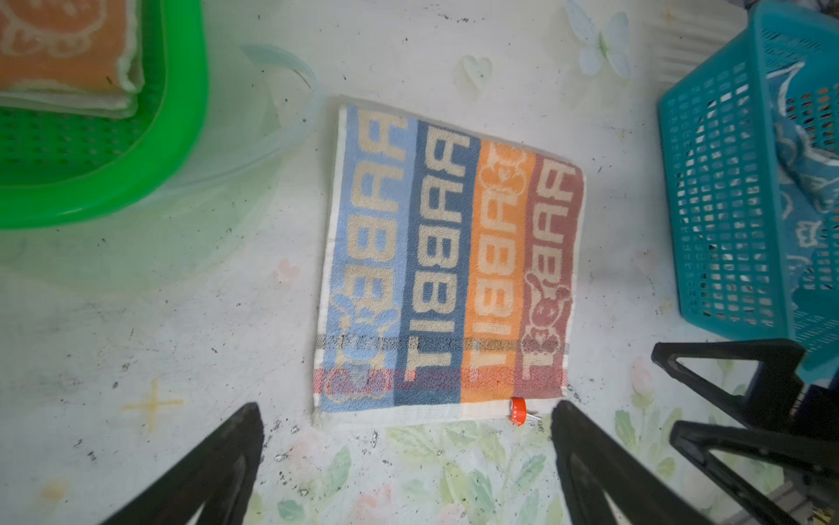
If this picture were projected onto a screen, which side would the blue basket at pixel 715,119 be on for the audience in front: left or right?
right
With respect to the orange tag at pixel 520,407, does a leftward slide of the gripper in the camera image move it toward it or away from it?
away from it
